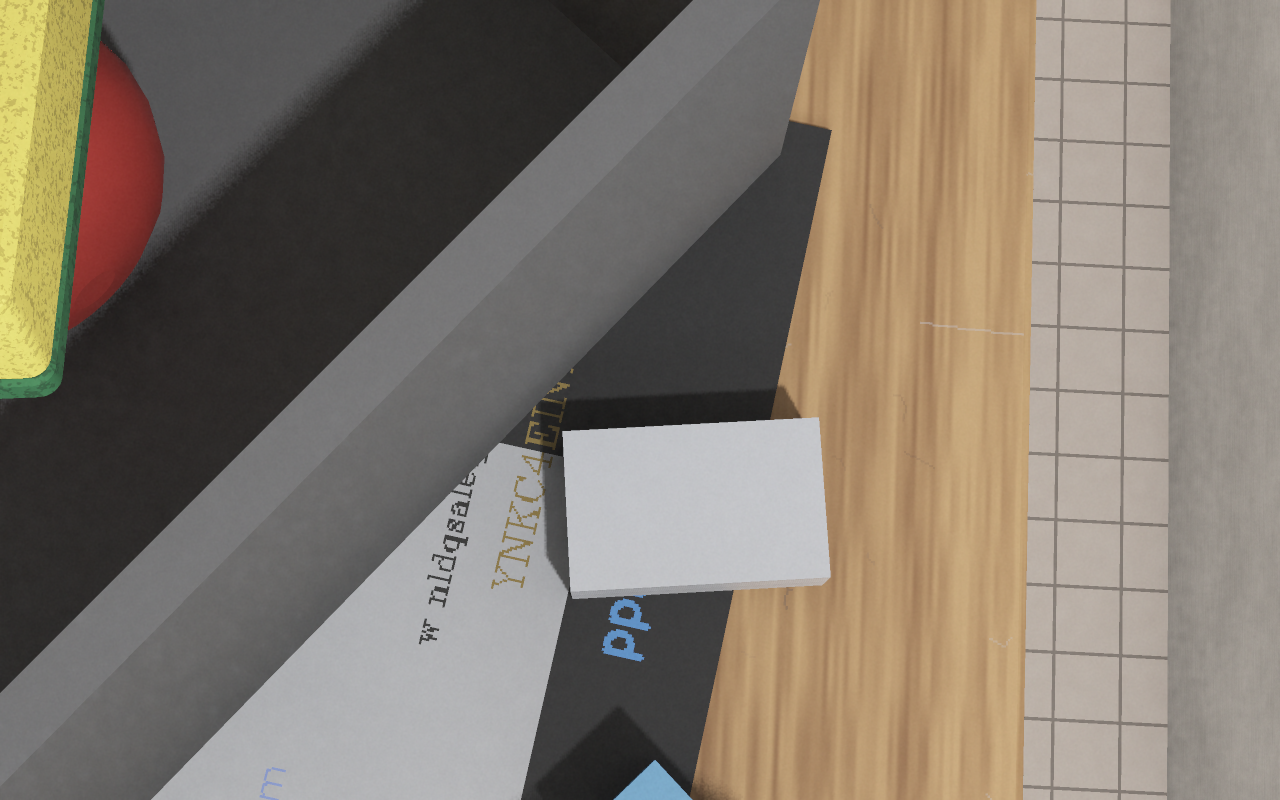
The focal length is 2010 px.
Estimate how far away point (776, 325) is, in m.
0.456
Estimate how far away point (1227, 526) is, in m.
1.114
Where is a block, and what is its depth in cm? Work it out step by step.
Location: (695, 508)
Endpoints: (567, 515), (824, 501)
Apparent size = √((824 - 567)² + (515 - 501)²) = 257 px
True size ≈ 5.5 cm
Distance = focal length × true size / apparent size = 2010 × 5.5 / 257 = 43.0 cm
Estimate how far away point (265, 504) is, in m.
0.327
